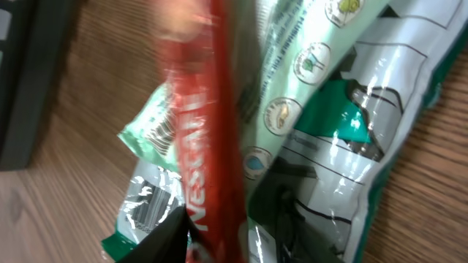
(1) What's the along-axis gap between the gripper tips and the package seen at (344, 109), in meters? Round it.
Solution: Around 0.01m forward.
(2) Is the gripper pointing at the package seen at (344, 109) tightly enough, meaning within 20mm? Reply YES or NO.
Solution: NO
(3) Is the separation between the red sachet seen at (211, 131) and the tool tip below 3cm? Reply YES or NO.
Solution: NO
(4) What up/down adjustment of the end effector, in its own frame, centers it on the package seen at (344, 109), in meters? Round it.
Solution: It's 0.04m up.
